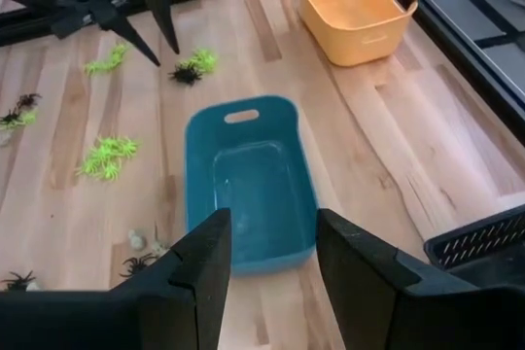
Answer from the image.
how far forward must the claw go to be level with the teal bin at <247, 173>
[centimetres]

20.1

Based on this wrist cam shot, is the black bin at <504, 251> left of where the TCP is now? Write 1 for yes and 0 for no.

0

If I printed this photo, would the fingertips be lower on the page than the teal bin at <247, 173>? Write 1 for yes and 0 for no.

1

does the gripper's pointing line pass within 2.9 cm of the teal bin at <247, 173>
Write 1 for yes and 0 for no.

0

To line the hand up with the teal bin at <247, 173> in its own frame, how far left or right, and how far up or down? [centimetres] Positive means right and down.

[-1.4, 5.7]

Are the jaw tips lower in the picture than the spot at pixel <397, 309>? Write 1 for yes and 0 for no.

0

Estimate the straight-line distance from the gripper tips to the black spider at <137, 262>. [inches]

8.6

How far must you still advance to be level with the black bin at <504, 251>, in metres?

0.110

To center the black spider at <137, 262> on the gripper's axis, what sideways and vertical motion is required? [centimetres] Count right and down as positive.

[-11.4, 12.1]

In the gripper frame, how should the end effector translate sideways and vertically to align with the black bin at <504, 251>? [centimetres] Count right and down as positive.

[18.6, 8.7]

